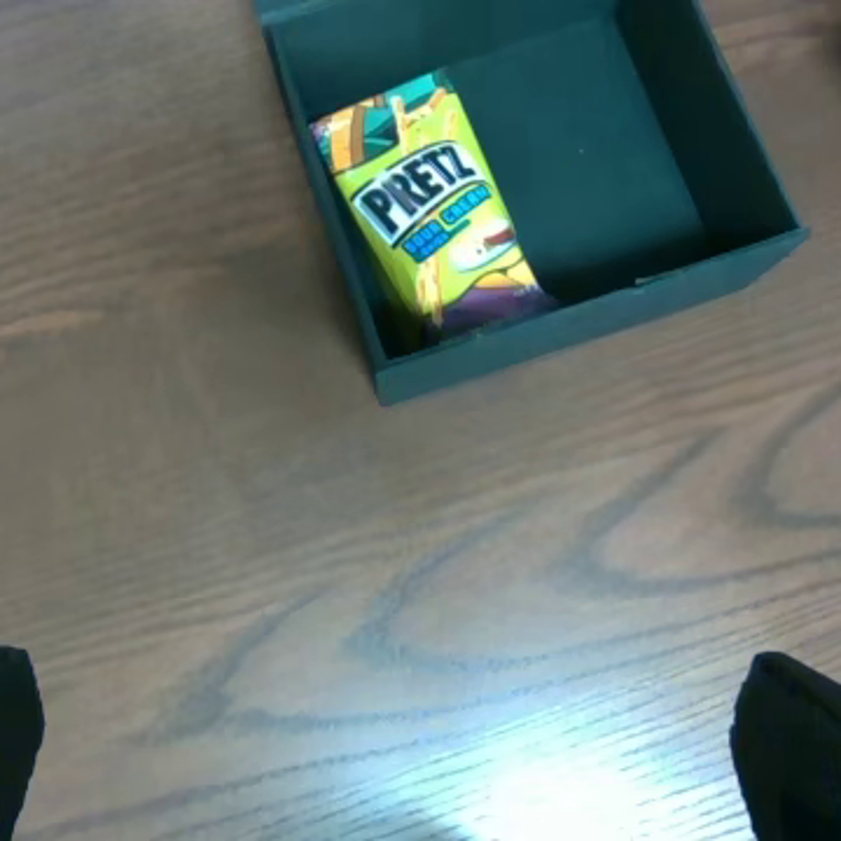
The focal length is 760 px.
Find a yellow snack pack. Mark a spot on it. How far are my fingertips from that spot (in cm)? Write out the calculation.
Where the fingertips would meet: at (373, 690), depth ≈ 9.5 cm
Yellow snack pack: at (398, 143), depth ≈ 39.3 cm
Ahead = object depth − fingertip depth = 39.3 − 9.5 = 29.8 cm
Right of the fingertips ≈ 1.0 cm
Down from the fingertips ≈ -17.8 cm
Distance = √(ahead² + right² + down²) = √(29.8² + 1.0² + (-17.8)²) = 34.7 cm
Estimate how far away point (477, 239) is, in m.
0.374
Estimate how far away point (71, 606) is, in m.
0.395
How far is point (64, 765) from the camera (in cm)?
38.1
